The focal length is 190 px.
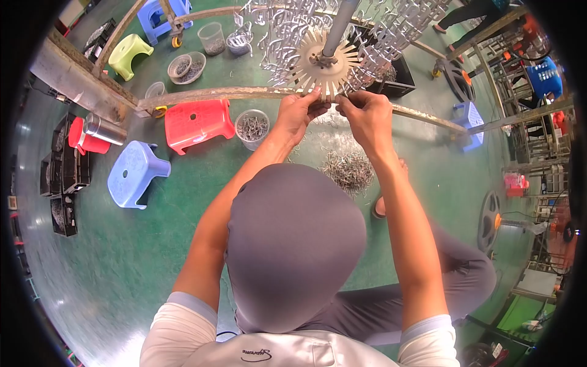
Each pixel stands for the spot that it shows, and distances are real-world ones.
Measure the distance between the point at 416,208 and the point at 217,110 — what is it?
0.605m

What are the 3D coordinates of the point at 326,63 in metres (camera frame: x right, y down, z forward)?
(0.064, -0.256, 0.347)

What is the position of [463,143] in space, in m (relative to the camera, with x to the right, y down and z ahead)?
(1.043, -0.240, 0.805)

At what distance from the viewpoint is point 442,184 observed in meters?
0.787

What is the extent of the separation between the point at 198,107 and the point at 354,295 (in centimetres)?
72.9

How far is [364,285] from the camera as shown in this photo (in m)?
0.689

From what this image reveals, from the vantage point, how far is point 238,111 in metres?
0.651

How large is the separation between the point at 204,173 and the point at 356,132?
54.9 centimetres

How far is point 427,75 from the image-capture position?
0.828 m

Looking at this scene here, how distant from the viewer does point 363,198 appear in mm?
692

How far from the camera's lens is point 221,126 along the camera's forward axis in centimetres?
56.1

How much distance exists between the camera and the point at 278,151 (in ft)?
1.127

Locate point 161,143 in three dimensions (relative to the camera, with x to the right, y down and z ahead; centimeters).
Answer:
(-54.9, -15.5, 60.9)

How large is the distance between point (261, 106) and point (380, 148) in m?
0.535

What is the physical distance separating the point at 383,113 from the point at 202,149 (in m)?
0.615

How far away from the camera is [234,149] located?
648 millimetres

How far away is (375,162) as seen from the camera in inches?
11.12

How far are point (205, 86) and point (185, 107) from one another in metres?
0.166
